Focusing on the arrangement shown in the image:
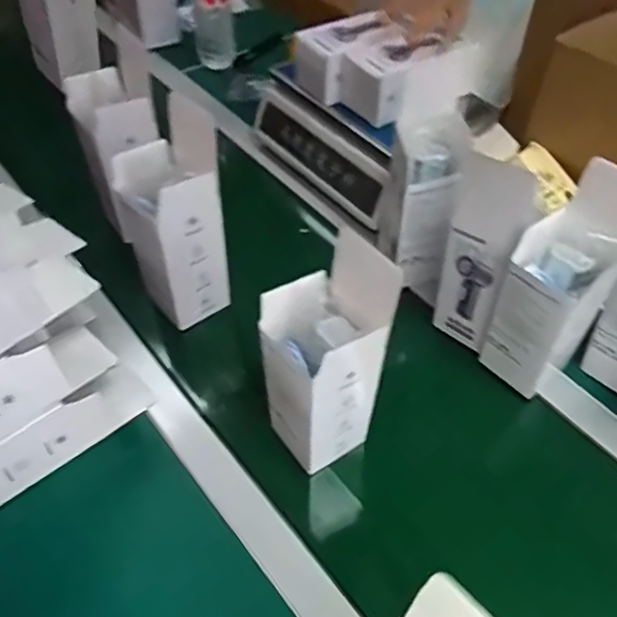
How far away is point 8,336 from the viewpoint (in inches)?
19.94

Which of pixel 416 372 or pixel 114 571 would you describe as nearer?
pixel 114 571

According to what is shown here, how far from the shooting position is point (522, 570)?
2.416 ft

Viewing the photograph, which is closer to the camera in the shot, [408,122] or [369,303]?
[369,303]

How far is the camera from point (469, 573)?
76.1 centimetres

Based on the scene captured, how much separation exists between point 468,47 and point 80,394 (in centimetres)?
63.0

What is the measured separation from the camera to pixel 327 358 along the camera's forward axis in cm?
47.1

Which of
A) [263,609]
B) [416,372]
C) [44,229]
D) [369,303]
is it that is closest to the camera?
[369,303]

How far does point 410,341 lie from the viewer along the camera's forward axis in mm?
783

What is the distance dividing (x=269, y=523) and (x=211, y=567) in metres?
0.087

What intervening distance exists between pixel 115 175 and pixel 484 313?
1.346ft

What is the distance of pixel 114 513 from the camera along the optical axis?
0.632m

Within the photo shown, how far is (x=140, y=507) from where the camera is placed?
2.118ft

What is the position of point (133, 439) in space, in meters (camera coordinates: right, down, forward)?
(-0.180, 0.135, 0.628)

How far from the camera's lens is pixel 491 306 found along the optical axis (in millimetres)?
635

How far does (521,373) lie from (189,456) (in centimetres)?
38.2

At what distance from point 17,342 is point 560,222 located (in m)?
0.492

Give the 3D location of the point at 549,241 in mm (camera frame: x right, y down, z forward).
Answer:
(227, -63, 572)

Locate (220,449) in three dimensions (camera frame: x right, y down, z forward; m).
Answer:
(-0.103, 0.166, 0.711)

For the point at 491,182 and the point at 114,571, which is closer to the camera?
the point at 491,182

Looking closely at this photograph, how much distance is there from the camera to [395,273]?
0.455 meters

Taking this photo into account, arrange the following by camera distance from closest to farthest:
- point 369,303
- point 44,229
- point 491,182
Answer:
point 369,303, point 491,182, point 44,229

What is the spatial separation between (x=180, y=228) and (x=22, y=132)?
0.667 m
